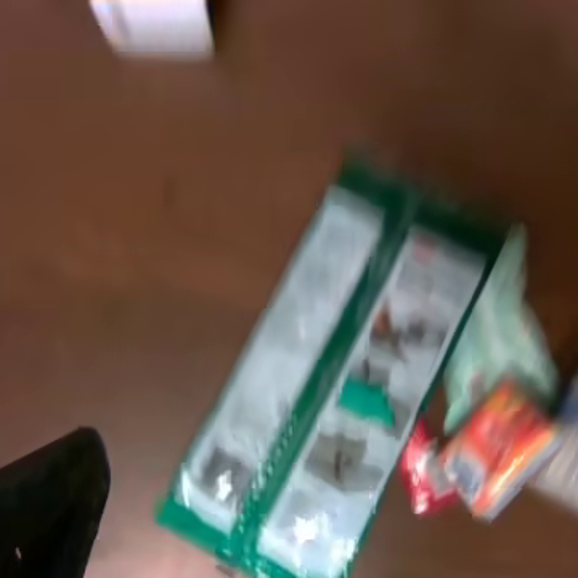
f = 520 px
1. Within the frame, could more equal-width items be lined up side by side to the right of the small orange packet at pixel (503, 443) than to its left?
No
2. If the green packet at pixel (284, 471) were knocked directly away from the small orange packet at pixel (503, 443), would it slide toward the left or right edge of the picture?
Left
